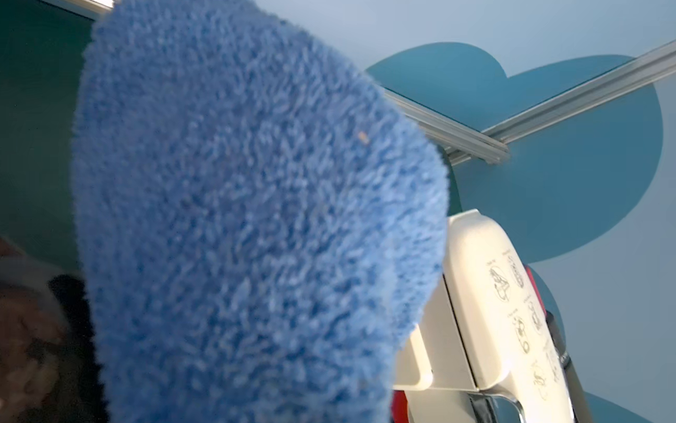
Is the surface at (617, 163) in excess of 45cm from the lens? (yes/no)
yes
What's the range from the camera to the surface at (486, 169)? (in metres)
around 0.814m
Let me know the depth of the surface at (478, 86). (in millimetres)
around 627mm
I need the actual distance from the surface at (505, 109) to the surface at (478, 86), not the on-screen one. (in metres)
around 0.125m
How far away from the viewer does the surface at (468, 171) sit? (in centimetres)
around 83.9cm
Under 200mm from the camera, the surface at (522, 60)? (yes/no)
no
